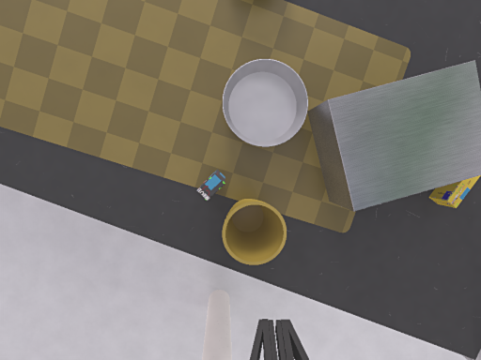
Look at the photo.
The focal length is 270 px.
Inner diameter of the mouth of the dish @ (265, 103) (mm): 118
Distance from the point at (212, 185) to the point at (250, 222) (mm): 137
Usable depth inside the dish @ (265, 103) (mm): 27
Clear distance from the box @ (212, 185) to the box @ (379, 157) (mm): 147
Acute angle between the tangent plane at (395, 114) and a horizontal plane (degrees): 0
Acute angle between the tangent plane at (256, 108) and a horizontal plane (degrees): 0
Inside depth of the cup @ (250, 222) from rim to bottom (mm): 93
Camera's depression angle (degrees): 84
